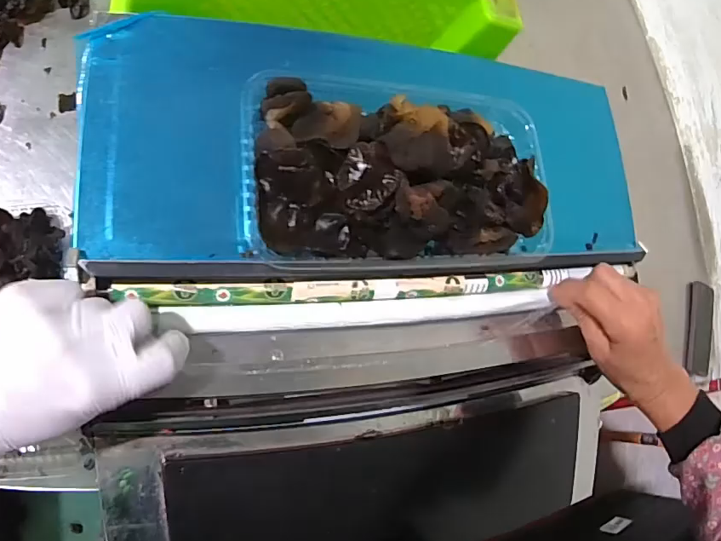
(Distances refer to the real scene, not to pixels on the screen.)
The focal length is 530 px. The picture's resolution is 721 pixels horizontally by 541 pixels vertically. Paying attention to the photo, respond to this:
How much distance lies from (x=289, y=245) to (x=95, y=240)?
0.386ft

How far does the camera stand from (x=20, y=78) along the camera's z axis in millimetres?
416

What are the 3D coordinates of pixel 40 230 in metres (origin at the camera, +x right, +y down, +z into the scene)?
(-0.263, -0.028, 0.374)

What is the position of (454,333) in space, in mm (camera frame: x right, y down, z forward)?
(73, 49, 396)

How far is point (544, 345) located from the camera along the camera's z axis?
1.474ft

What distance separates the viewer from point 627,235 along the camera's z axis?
1.560 feet

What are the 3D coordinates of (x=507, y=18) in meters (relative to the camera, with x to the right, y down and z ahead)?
(0.149, -0.237, 0.451)

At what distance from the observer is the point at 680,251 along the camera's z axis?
82.6 cm

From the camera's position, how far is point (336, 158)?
0.318 meters

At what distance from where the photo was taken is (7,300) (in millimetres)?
210

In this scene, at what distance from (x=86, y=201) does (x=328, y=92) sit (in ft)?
0.564

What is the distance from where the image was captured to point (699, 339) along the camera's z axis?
78.8cm

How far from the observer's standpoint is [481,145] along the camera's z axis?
1.155 feet

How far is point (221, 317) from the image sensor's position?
30.8cm
